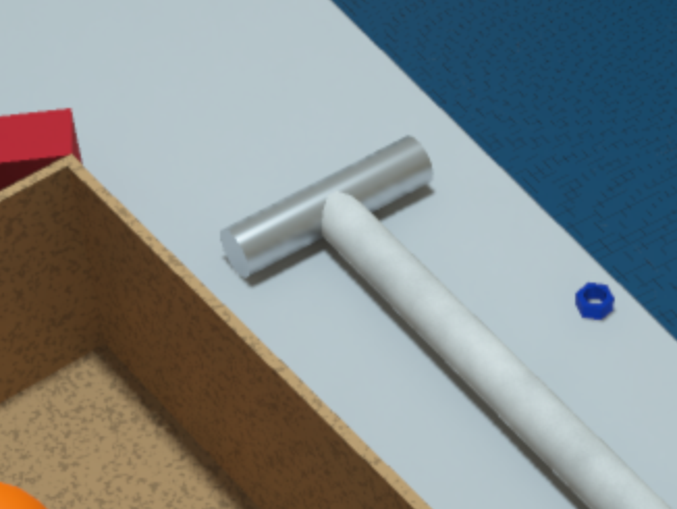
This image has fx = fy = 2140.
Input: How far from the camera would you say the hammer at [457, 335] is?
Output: 98.6 centimetres
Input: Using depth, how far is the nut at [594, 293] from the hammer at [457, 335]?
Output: 8.1 centimetres
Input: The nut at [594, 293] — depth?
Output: 102.7 centimetres
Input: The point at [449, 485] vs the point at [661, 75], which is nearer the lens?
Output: The point at [449, 485]
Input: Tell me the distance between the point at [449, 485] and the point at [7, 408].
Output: 21.3 centimetres
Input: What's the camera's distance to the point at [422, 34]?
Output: 264.3 centimetres
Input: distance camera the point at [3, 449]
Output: 98.2 centimetres
